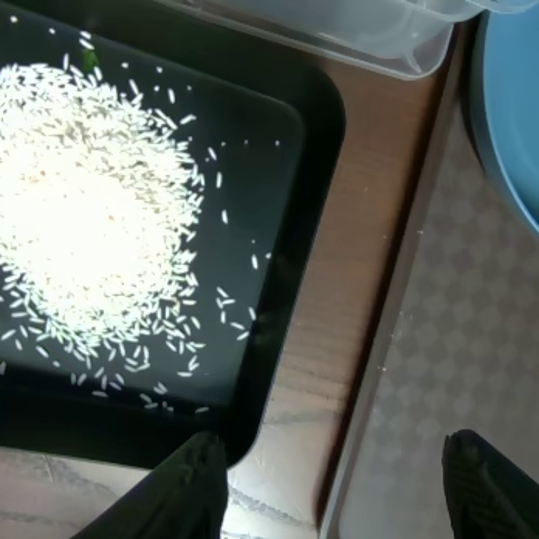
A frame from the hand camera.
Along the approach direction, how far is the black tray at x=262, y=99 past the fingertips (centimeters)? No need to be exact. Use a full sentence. The remaining forward travel before the fingers are even with the black tray at x=262, y=99 is 18 cm.
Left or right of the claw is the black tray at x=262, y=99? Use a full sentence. To line up with the black tray at x=262, y=99, the gripper must shift left.
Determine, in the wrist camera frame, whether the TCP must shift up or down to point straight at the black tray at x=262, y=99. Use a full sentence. In the camera picture, the jaws need to travel toward the black tray at x=262, y=99 by going up.
